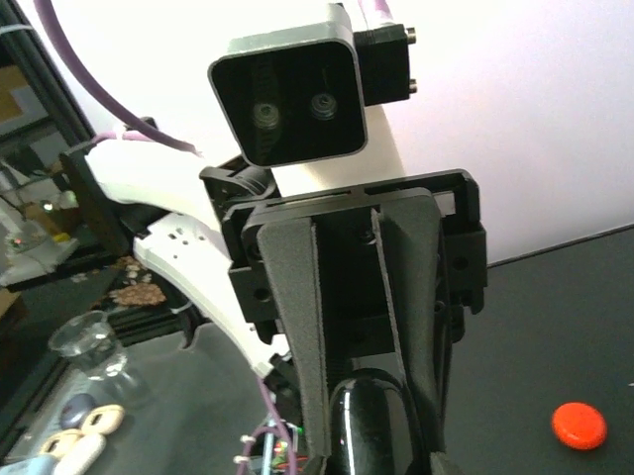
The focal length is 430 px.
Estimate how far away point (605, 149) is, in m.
0.716
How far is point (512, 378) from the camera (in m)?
0.524
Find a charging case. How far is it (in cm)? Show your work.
Position in the image: (580, 426)
Endpoints: (551, 426), (606, 426)
Size in the image = 606 - 551 = 55 px
True size ≈ 5.2 cm
Depth = focal length × true size / size in the image = 430 × 5.2 / 55 = 40.7 cm
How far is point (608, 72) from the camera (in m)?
0.654
